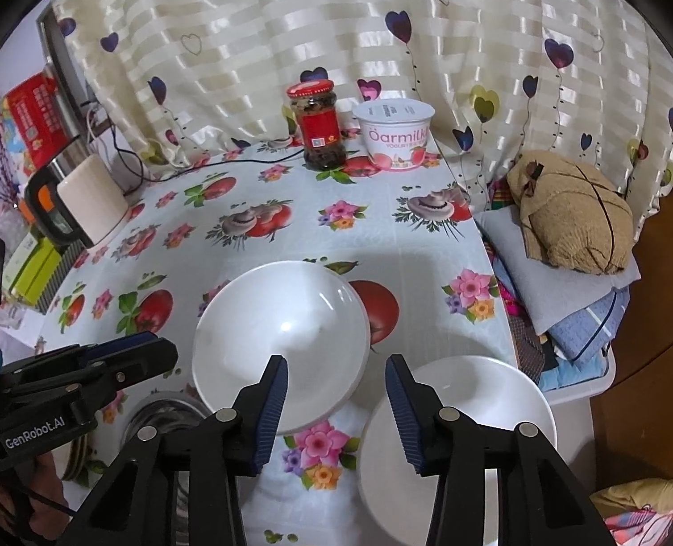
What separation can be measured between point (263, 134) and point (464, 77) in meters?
0.400

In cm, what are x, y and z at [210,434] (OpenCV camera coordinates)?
(-3.6, 4.6, 6.3)

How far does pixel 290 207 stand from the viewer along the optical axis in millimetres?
348

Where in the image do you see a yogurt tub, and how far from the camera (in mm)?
(394, 132), 316 mm

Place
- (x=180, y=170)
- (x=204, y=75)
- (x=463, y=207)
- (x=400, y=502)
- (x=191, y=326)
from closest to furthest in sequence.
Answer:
(x=400, y=502) < (x=191, y=326) < (x=463, y=207) < (x=204, y=75) < (x=180, y=170)

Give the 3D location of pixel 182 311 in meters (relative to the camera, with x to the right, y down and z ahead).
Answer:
(-0.169, 0.041, 0.267)

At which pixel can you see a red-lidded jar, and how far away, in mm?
(317, 121), 333 mm

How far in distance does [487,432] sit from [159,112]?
69.0 cm

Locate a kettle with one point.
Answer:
[76,202]

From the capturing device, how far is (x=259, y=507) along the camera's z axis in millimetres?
139

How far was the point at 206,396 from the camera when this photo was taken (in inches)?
5.23

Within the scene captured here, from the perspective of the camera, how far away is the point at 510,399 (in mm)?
121

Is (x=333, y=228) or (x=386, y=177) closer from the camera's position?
(x=333, y=228)

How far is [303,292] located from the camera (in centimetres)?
18.0

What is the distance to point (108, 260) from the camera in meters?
0.377

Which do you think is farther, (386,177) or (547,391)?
(547,391)

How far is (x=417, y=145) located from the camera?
0.334m

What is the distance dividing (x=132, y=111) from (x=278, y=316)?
22.66 inches

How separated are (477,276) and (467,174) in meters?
0.338

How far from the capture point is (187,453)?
0.192ft
